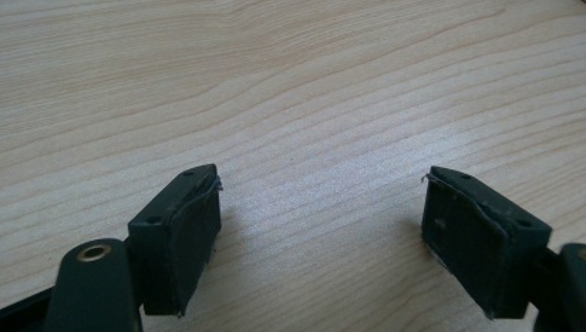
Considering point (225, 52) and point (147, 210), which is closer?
point (147, 210)

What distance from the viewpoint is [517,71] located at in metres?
0.148

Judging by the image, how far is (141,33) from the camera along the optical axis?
0.154m

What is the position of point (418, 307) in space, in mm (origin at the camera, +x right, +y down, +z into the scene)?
(41, 46, 100)

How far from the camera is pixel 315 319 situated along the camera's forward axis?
9.8 cm

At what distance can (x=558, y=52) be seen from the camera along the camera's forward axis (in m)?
0.155

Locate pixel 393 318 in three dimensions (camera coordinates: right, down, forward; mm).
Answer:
(32, 49, 99)

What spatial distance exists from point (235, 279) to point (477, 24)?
0.572 ft

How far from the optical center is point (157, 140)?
125mm

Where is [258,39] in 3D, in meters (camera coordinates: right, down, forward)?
(-0.017, -0.063, 0.154)

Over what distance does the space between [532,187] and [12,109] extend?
21.4 cm

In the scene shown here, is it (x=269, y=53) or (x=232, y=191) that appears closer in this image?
(x=232, y=191)

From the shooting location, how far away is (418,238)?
4.36 inches

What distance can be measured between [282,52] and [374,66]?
4.5cm

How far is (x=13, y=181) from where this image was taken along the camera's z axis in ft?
0.374

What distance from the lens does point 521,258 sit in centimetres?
6.0

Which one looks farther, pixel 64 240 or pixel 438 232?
pixel 64 240

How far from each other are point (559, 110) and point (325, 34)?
0.113m

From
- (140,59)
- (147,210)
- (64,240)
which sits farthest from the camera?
(140,59)

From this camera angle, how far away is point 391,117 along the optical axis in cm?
13.3

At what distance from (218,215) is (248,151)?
40mm

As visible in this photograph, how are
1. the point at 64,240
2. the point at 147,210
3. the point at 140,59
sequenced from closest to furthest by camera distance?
the point at 147,210, the point at 64,240, the point at 140,59

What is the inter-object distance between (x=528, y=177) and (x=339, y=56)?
0.095 metres
